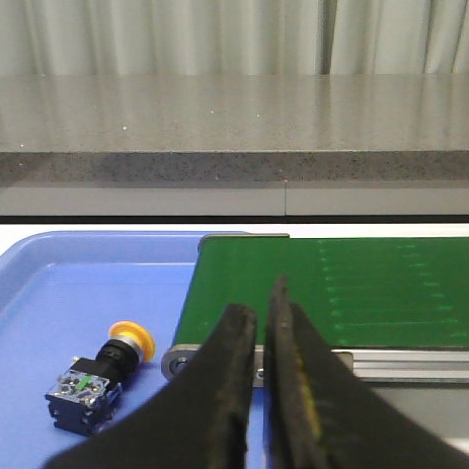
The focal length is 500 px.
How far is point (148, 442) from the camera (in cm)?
6.0
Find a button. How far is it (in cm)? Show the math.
Pixel: (102, 374)
Edge pixels: (75, 358), (121, 393)
Size in pixels = √((121 - 75)² + (393 - 358)²) = 58 px
Real size ≈ 4.1 cm
Depth = focal length × real size / size in pixels = 500 × 4.1 / 58 = 35.3 cm
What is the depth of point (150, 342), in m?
0.383
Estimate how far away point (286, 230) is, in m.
0.609
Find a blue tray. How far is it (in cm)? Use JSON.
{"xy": [0, 305], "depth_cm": 45.3}
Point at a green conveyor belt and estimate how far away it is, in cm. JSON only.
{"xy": [395, 289], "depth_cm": 36.1}
